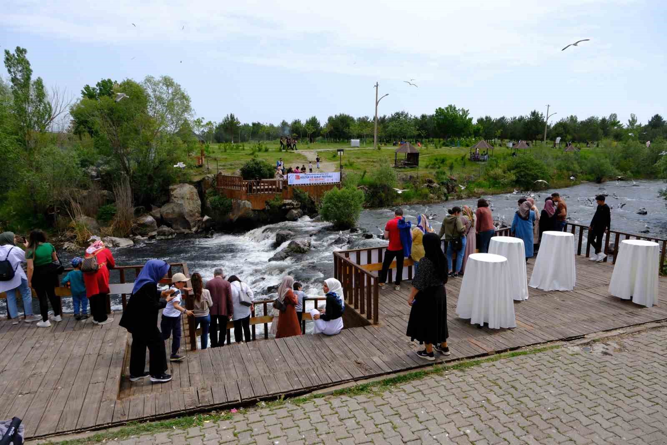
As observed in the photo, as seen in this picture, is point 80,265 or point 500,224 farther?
point 500,224

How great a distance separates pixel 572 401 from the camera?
4.89 meters

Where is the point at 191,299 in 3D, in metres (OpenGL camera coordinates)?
(-2.16, -1.18, -6.78)

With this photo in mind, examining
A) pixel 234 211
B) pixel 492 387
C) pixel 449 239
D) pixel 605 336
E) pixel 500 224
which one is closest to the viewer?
pixel 492 387

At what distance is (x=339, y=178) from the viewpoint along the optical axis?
3116 cm

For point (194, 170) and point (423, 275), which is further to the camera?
point (194, 170)

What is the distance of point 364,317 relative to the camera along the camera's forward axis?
739 cm

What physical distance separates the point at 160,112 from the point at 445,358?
2982 cm

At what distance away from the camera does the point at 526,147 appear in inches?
2092

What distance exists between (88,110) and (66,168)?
4.93 m

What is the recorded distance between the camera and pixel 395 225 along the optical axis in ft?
27.7

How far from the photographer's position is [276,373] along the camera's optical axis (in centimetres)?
557

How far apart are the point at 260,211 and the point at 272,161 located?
12.8 metres

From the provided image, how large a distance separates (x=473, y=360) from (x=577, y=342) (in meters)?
1.77

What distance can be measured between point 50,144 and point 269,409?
29088mm

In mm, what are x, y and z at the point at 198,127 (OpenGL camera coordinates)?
(-9778, 6855, -32188)

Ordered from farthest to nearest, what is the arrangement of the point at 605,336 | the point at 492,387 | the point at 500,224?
the point at 500,224, the point at 605,336, the point at 492,387

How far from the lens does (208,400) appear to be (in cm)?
493

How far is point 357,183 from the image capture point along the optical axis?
1293 inches

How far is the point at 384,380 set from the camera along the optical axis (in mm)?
5410

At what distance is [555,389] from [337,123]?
6383 centimetres

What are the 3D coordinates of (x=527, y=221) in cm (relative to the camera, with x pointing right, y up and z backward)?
(455, 1, -1044)

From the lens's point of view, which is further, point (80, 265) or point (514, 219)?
point (514, 219)
